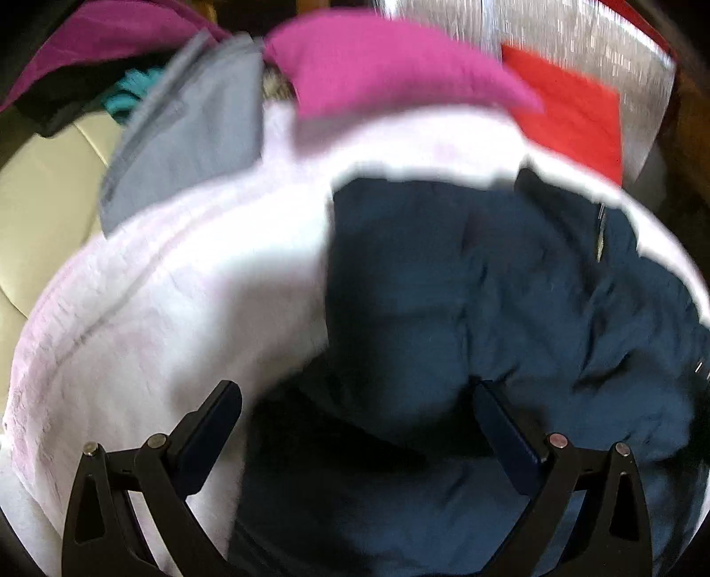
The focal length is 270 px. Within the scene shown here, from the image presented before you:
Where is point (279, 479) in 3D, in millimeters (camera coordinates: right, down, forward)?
(-33, 76, 98)

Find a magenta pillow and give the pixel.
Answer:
[391, 66]

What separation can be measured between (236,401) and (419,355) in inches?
3.08

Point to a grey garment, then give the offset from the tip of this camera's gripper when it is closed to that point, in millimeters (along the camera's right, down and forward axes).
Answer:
(191, 129), offset (-232, -282, 144)

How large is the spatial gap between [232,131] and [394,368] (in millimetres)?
378

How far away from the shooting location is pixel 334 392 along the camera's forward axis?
0.364 ft

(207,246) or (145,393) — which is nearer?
(145,393)

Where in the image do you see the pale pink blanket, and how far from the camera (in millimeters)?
(177,302), 184 millimeters

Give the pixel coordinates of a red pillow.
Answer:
[572,116]

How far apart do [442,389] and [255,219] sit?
21.4 cm

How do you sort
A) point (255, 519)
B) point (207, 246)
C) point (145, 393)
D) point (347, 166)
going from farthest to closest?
1. point (347, 166)
2. point (207, 246)
3. point (145, 393)
4. point (255, 519)

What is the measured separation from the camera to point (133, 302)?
0.188 meters

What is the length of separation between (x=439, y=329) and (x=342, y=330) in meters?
0.043

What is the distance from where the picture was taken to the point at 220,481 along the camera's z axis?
0.110 meters

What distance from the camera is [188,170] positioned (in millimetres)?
279

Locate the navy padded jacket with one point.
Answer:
(466, 284)

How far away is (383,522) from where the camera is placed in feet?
0.266

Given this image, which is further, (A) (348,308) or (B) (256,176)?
(B) (256,176)

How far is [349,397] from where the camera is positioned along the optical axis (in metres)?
0.107

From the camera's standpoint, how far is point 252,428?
0.121 metres

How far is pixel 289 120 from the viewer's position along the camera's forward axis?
353 mm

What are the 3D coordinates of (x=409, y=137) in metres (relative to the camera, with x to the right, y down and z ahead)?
(0.077, -0.237, 0.331)
